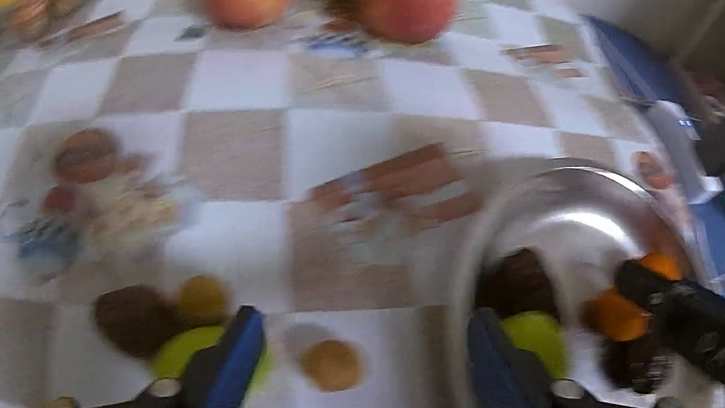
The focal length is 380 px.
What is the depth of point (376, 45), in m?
0.283
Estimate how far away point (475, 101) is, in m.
0.265
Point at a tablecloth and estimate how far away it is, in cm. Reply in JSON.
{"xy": [243, 146], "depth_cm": 21.6}
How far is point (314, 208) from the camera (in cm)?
20.9
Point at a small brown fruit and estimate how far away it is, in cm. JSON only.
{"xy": [333, 363], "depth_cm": 15.5}
